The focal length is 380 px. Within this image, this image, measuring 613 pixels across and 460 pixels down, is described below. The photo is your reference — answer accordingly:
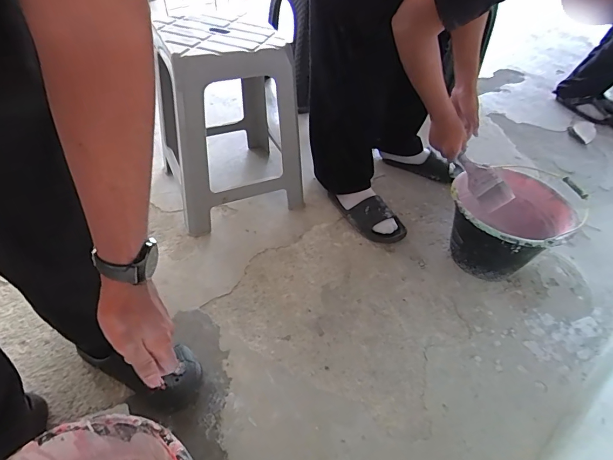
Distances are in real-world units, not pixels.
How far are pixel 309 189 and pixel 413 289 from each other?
442 millimetres

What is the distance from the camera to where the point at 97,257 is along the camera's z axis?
0.402m

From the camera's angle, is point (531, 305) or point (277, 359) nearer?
point (277, 359)

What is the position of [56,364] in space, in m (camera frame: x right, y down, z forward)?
(-0.512, 0.274, 0.775)

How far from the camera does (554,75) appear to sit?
2.238m

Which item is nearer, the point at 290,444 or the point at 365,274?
the point at 290,444

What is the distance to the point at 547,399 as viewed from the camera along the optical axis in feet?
2.674

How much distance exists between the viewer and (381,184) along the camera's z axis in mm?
1393

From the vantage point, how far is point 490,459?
70.9cm

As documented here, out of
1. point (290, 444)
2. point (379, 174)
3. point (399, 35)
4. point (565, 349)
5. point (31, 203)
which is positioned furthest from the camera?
point (379, 174)

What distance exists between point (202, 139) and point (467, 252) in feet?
2.408

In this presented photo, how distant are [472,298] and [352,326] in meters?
0.354

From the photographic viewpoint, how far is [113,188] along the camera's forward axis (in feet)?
1.099

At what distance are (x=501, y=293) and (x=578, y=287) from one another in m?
0.271

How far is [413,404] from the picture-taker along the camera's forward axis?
2.569 ft

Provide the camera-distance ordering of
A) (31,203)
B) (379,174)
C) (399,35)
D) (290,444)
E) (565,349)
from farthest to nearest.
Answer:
(379,174) > (565,349) > (399,35) > (290,444) > (31,203)

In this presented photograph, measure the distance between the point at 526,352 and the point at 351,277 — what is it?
1.474ft

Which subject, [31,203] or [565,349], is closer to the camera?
[31,203]

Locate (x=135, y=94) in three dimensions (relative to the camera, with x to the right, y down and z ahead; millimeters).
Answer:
(-133, -105, 295)

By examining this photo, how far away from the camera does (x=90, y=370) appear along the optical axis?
2.539 ft

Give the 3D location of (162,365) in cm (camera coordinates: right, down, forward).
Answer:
(-17.8, 16.7, 47.0)

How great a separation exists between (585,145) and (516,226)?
0.924 m

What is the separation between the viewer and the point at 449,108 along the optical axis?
937 millimetres
